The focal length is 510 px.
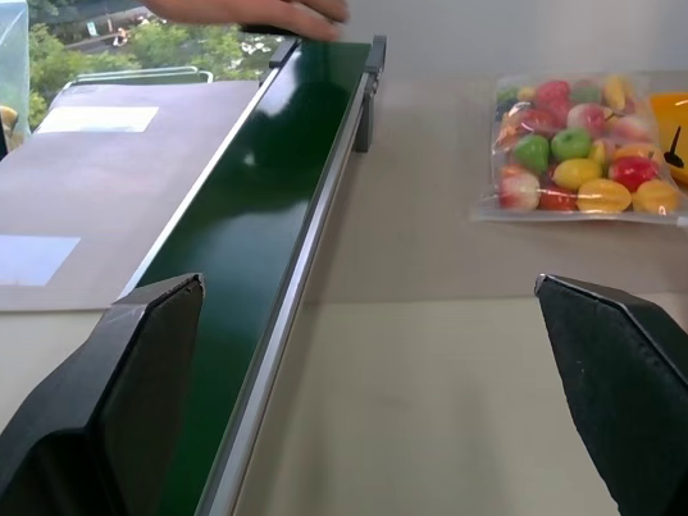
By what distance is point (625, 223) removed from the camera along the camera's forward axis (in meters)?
0.407

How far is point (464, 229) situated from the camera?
0.402m

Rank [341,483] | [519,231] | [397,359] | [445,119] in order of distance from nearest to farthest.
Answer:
[341,483] → [397,359] → [519,231] → [445,119]

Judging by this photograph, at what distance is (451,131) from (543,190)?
0.498 ft

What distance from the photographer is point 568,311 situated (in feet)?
0.305

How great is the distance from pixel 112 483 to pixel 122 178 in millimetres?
465

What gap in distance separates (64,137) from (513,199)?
1.522 ft

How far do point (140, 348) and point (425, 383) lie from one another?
0.237 m

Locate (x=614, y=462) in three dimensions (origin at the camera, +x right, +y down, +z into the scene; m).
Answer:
(0.041, 0.031, 0.077)

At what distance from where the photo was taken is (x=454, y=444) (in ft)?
0.825

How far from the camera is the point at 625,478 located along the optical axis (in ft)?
0.242

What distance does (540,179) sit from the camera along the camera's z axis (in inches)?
16.17

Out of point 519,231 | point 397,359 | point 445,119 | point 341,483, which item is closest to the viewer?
point 341,483

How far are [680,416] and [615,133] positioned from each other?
0.419 meters

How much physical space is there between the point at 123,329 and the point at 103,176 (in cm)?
46.4

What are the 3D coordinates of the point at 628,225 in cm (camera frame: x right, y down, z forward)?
(22.6, -2.5, 40.4)

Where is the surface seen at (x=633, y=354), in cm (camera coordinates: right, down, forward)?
(4.2, 1.4, 7.3)

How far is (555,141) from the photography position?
42.1 centimetres

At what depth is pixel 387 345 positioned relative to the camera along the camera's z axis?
12.16 inches

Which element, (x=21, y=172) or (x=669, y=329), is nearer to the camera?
(x=669, y=329)

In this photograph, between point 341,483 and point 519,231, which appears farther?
point 519,231

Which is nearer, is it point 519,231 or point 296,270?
point 296,270

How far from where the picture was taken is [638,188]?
1.272 feet
